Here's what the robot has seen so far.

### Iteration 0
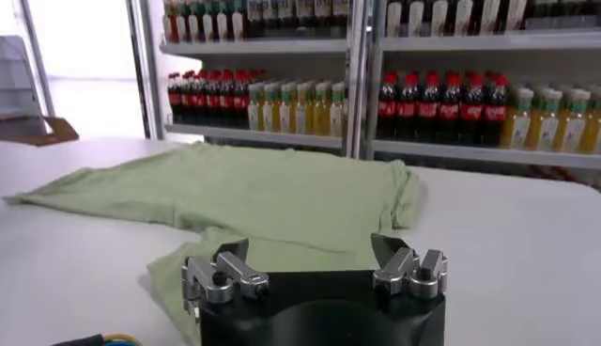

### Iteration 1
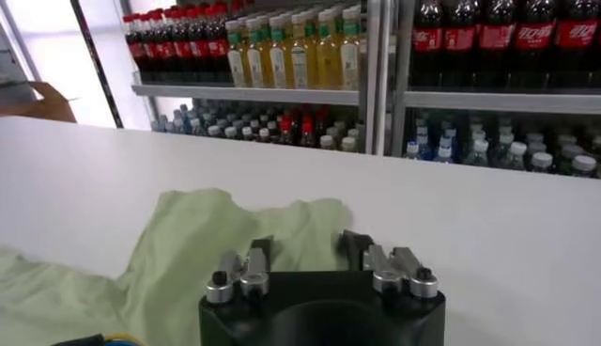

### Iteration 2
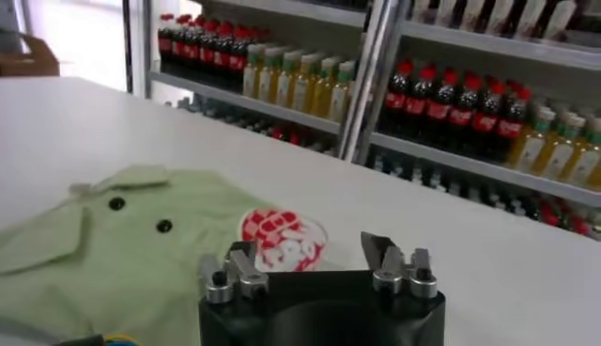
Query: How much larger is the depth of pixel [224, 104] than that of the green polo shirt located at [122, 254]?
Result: 122.4 cm
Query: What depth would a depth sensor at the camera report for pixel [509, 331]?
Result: 30.1 cm
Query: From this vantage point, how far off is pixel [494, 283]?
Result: 36.0 cm
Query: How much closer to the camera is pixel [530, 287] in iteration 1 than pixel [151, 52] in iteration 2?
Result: 191.2 cm
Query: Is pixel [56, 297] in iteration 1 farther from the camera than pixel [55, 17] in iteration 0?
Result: no
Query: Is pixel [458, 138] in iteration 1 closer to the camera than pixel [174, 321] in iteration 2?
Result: no
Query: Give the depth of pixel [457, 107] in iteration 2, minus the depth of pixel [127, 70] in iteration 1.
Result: -109.0 cm
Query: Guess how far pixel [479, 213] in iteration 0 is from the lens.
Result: 39.0 cm
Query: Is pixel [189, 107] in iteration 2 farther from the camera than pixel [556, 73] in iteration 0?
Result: yes
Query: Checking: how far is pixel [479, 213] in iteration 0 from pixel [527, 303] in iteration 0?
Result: 14.3 cm
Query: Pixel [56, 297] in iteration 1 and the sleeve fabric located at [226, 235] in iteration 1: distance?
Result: 11.7 cm
